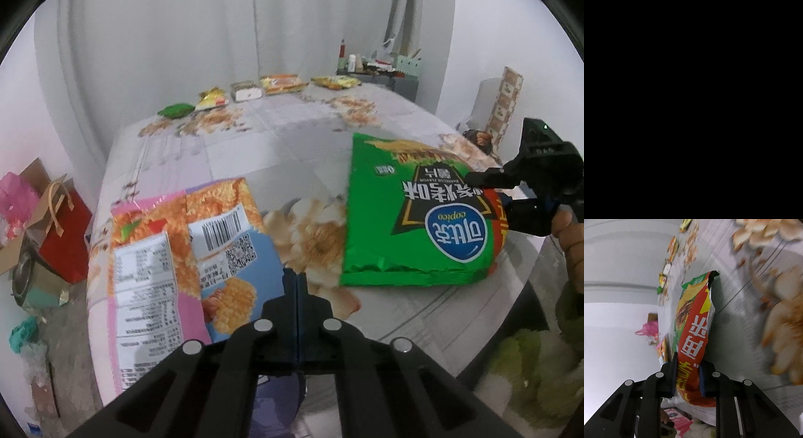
* **closest between the spot at pixel [745, 380] and the green chip bag at [694, 333]:** the spot at pixel [745, 380]
* **depth at the spot at pixel [732, 267]:** 10.0 cm
* **farther from lens, the spot at pixel [644, 259] or the spot at pixel [721, 259]:** the spot at pixel [644, 259]
* **less depth (the spot at pixel [664, 304] vs the spot at pixel [644, 377]):** the spot at pixel [664, 304]
* **depth at the spot at pixel [609, 365]:** 112.3 cm
* **point-to-point distance the spot at pixel [745, 380]–the spot at pixel [644, 377]:** 168.2 cm
